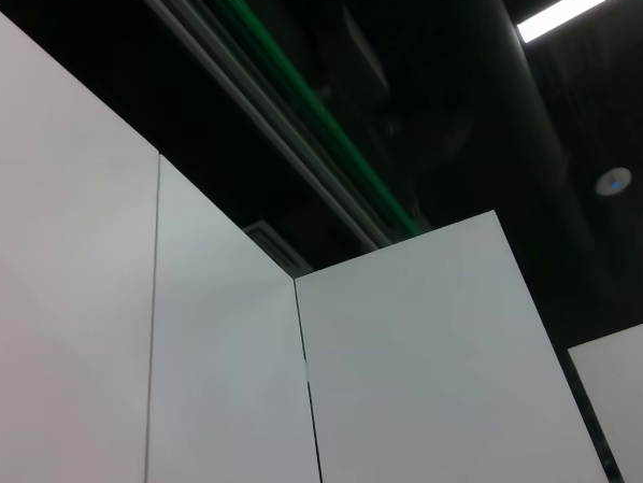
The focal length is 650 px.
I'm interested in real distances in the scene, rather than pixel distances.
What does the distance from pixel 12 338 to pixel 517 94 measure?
8.951ft

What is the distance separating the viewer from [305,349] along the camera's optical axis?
1.140 m

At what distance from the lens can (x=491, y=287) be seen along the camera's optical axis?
3.566 ft

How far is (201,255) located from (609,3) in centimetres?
237.1

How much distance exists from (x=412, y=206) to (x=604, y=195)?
99.6 cm

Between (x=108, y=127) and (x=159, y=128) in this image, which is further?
(x=159, y=128)

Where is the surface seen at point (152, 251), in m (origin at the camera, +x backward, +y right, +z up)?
(-0.824, -0.213, -0.012)

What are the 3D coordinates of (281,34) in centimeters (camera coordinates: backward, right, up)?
(-256.8, -15.7, 80.6)

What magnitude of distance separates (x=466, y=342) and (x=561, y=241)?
2.840 meters

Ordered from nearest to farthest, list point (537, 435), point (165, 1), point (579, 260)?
point (537, 435), point (165, 1), point (579, 260)

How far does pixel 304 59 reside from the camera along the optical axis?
265.7cm

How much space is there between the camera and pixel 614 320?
4.038 metres

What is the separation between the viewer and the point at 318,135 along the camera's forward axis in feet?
9.045

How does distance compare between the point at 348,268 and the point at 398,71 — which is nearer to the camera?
the point at 348,268

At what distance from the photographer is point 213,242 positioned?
99.3cm

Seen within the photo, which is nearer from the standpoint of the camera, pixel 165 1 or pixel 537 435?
pixel 537 435

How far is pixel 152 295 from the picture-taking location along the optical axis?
31.01 inches

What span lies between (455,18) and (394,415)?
203.0cm

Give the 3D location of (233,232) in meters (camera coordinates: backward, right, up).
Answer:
(-1.070, -0.144, 0.014)

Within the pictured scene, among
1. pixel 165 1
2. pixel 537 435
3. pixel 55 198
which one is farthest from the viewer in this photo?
pixel 165 1

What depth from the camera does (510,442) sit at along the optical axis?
0.950m

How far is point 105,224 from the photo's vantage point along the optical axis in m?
0.758

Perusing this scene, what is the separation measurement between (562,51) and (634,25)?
293mm
